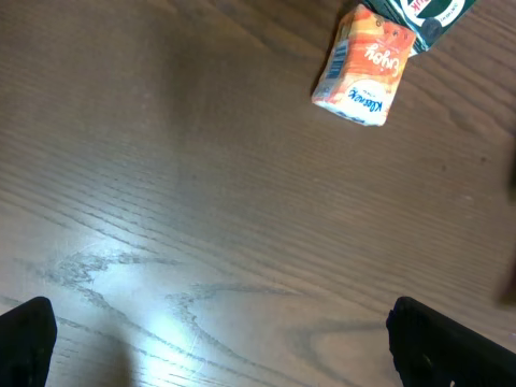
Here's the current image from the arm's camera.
Before grasping the orange carton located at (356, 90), what lateral and vertical alignment move is needed? Roughly is fine.

100 millimeters to the right; 29 millimeters up

Before grasping the packet located at (429, 16), what lateral and vertical alignment move is needed? Roughly is fine.

156 millimeters to the right; 78 millimeters up

Still short of the orange carton after the jaws advance 400 millimeters straight ahead? True or false?

False

Along the approach axis only, how far from the fingertips to the packet located at (429, 16)? Roughly is fine.

About 215 millimeters

